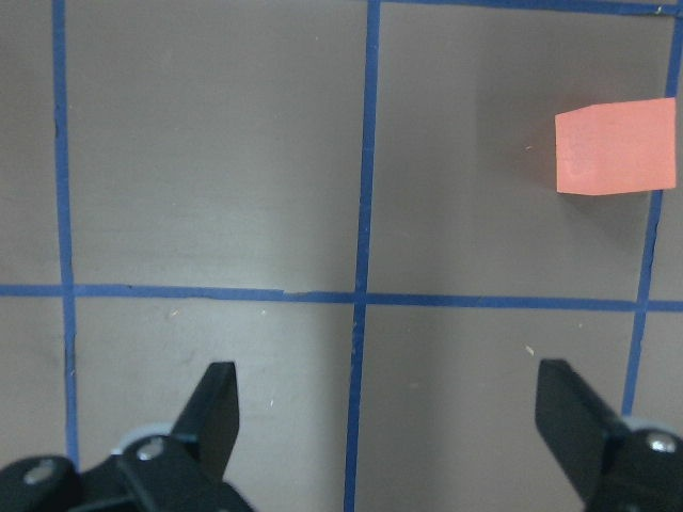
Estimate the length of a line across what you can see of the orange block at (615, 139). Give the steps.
Real size ≈ 6.1 cm
Edge pixels: (615, 103), (617, 192)
Apparent size = √((617 − 615)² + (192 − 103)²) = 89 px
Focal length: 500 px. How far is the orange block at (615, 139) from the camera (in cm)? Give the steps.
Depth = focal length × real size ÷ apparent size = 500 × 6.1 ÷ 89 = 34.3 cm
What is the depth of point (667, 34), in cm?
39.2
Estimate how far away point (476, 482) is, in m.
0.45
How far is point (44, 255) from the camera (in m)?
0.40
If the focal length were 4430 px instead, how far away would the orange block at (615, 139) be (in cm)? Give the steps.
Depth = focal length × real size ÷ apparent size = 4430 × 6.1 ÷ 89 = 303.6 cm
